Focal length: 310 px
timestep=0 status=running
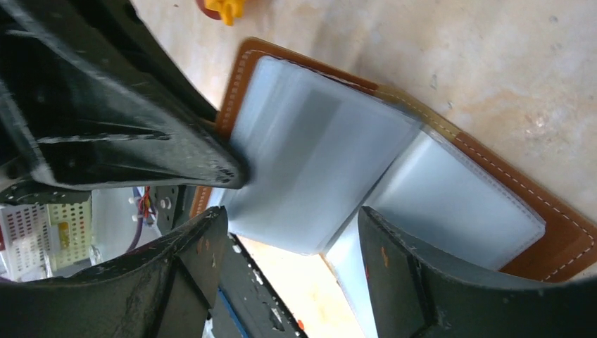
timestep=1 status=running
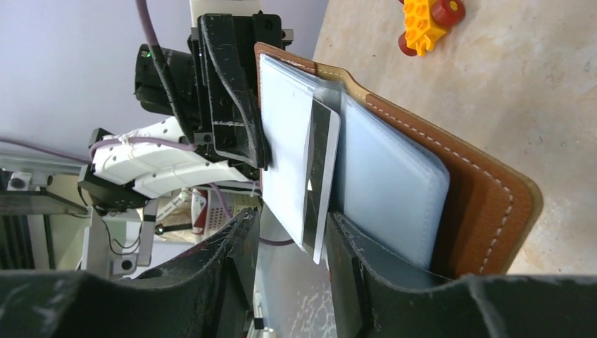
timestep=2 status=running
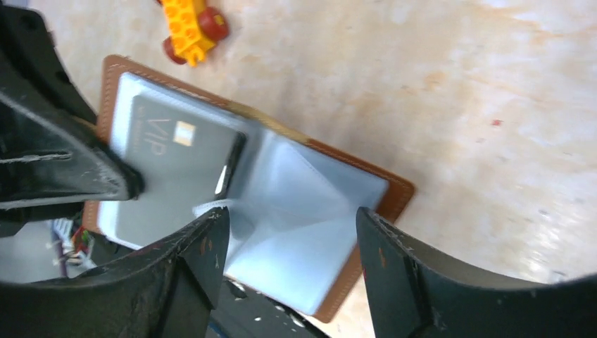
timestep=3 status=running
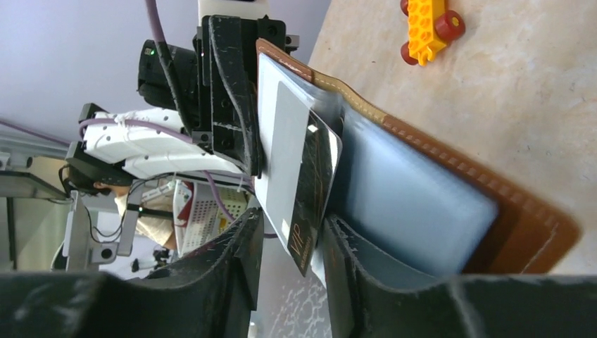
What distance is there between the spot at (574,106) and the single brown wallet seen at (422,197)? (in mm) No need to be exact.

193 mm

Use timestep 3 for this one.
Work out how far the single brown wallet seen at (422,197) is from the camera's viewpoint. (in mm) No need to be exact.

89 mm

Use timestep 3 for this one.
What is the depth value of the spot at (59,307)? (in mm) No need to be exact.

31 mm

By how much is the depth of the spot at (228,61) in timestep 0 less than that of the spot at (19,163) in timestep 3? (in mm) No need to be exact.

439 mm

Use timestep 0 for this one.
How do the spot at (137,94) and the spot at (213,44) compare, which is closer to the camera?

The spot at (137,94)

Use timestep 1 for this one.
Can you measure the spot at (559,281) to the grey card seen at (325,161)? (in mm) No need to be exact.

97 mm

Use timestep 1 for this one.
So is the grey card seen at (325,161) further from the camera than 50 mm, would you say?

Yes

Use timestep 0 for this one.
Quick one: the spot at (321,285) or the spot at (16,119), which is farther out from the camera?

The spot at (321,285)

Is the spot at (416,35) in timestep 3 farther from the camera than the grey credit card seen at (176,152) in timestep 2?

Yes

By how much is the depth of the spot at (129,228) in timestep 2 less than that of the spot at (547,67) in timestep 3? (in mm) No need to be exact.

56 mm

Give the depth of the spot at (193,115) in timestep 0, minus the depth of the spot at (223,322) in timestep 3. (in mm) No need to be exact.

51 mm

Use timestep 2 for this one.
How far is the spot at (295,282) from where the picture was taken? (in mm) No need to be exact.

164 mm

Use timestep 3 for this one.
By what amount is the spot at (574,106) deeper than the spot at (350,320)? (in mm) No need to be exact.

126 mm

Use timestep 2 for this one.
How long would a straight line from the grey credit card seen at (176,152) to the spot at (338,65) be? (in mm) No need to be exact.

147 mm

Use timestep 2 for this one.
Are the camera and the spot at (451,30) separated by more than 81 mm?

Yes

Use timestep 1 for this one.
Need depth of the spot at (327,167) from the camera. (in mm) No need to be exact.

127 mm

